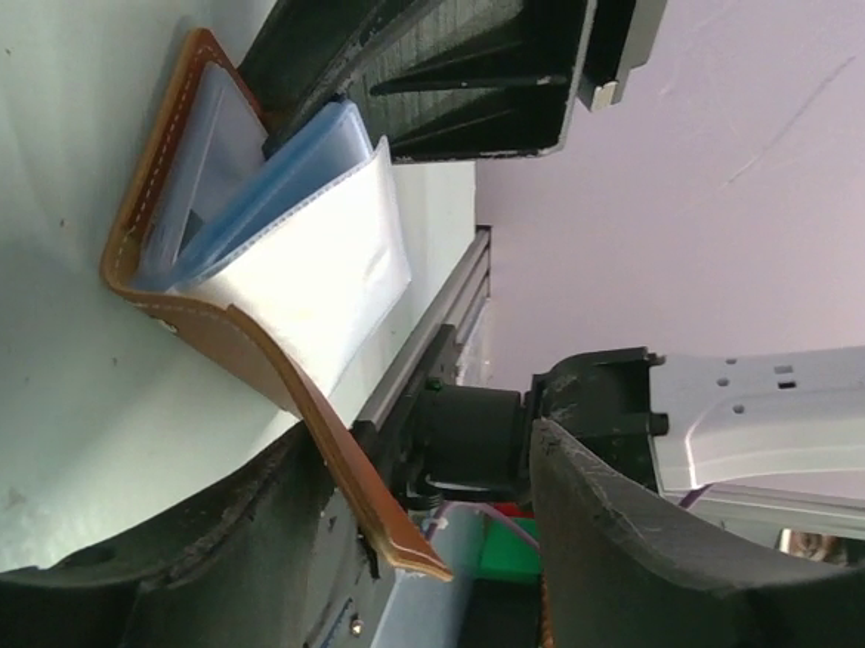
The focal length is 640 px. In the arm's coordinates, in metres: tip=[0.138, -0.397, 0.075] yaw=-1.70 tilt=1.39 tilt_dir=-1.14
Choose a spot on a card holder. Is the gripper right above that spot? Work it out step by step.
Card holder: pixel (218, 329)
Spot straight below the gripper: (163, 409)
Error right in the picture ≈ 0.000 m
Error up in the picture ≈ 0.023 m
Picture right, in the arm's axes = (cos(yaw), sin(yaw)) = (cos(-1.70), sin(-1.70)) = (-0.129, -0.992)
Picture up, in the arm's axes = (-sin(yaw), cos(yaw)) = (0.992, -0.129)
Move = error right · picture right + error up · picture up = 0.000 · (-0.129, -0.992) + 0.023 · (0.992, -0.129) = (0.023, -0.003) m
Goal = tip + move = (0.138, -0.397) + (0.023, -0.003) = (0.161, -0.400) m
Distance to move = √(0.023² + (-0.003)²) = 0.023 m
Lined up (within 0.02 m)? 0.023 ≥ 0.02, so no
